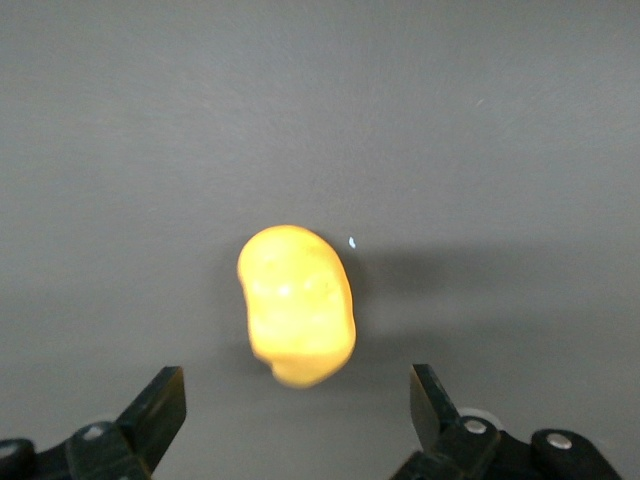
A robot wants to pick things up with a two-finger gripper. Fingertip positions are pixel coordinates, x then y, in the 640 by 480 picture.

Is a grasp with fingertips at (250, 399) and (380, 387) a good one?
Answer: No

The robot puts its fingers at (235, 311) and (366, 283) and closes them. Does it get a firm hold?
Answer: Yes

